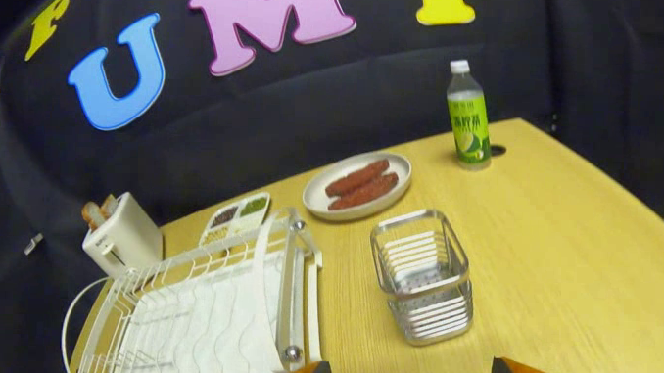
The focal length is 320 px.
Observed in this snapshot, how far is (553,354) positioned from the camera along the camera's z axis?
0.194m

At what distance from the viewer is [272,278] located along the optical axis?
0.419m

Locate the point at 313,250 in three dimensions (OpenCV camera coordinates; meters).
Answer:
(-0.027, 0.101, 0.444)

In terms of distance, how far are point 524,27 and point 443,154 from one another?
1.722ft

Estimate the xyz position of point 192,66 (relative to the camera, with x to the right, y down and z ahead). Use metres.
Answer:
(-0.354, -0.343, 0.674)

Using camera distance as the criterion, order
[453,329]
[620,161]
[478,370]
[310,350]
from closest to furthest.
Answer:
[478,370], [453,329], [310,350], [620,161]

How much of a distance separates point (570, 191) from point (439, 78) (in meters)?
0.479

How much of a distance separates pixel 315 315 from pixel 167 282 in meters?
0.383

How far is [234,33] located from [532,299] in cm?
80.7

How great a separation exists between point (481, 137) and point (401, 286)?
1.005ft

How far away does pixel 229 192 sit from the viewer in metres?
0.837

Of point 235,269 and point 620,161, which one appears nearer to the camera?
point 235,269

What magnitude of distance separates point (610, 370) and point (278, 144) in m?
0.793

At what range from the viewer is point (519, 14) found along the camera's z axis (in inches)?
25.10

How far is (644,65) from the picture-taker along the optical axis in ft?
1.369

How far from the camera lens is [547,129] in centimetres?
80.6

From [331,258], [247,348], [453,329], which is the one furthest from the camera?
[331,258]

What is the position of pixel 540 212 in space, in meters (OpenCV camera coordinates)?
(0.278, 0.032, 0.366)

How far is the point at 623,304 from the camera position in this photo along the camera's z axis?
0.195 m

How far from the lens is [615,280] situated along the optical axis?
22.4 cm

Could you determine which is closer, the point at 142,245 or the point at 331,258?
the point at 331,258

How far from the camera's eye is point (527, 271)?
0.293 m

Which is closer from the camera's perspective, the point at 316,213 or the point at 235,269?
the point at 235,269
